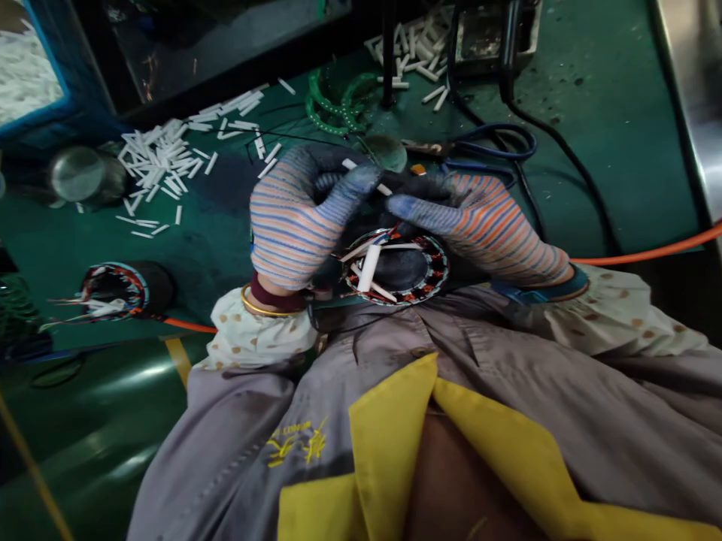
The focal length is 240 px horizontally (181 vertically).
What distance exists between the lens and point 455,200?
7.45 inches

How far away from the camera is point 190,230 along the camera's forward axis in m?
0.37

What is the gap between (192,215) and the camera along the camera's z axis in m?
0.36

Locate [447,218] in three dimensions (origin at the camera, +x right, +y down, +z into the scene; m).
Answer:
(0.063, -0.050, 0.178)

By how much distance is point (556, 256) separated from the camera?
0.634 feet

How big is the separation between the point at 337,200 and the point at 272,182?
0.04 metres

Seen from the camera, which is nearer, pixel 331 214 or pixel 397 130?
pixel 331 214

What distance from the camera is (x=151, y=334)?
1.378ft

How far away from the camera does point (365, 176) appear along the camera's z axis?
5.96 inches

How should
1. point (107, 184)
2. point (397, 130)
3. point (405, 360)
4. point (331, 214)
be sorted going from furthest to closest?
point (107, 184) → point (397, 130) → point (405, 360) → point (331, 214)

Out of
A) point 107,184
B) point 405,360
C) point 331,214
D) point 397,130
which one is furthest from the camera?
point 107,184

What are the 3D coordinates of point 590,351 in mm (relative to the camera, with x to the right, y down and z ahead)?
(220, 103, 238)

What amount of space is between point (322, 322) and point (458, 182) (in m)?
0.42

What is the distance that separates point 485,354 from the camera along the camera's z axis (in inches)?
8.24

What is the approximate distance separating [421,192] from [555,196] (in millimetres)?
199

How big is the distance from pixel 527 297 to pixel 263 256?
0.755 ft

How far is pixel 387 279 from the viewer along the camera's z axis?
32.2 cm

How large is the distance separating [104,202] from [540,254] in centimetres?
60.7

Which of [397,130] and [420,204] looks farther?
[397,130]

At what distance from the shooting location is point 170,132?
0.33m

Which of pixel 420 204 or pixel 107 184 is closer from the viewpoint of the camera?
pixel 420 204

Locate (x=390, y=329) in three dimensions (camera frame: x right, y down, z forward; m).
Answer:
(0.032, 0.084, 0.259)

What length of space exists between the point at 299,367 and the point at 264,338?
111 millimetres
